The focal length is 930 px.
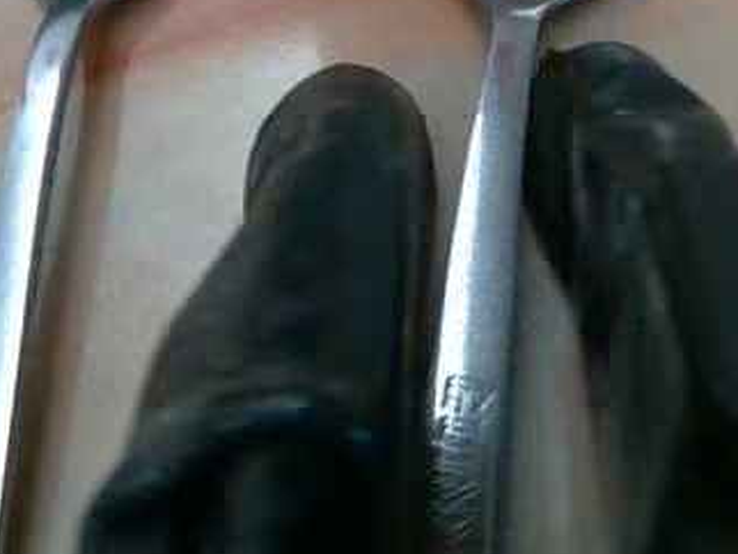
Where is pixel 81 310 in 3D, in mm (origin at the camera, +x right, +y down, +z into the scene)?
(-29, 3, 96)

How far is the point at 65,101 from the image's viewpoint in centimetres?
10.7

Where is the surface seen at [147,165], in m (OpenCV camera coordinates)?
(-0.024, -0.013, 0.104)

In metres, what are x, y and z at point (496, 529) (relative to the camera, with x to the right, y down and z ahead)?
(0.011, 0.022, 0.080)

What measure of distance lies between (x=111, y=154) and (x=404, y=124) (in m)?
0.035

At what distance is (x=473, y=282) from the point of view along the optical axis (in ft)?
0.287

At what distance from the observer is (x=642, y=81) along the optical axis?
89mm

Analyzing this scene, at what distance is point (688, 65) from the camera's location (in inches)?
4.38

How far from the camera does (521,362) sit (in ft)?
0.290

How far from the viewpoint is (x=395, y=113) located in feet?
0.310

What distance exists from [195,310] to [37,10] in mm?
60

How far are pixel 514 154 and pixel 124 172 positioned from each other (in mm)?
43

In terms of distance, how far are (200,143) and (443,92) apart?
1.14 inches

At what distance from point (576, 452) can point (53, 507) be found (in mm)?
48

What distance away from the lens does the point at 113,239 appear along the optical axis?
0.328ft

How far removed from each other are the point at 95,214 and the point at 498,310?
0.045 meters

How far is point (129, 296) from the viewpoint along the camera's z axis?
0.096m

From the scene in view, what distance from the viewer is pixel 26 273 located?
0.315 feet
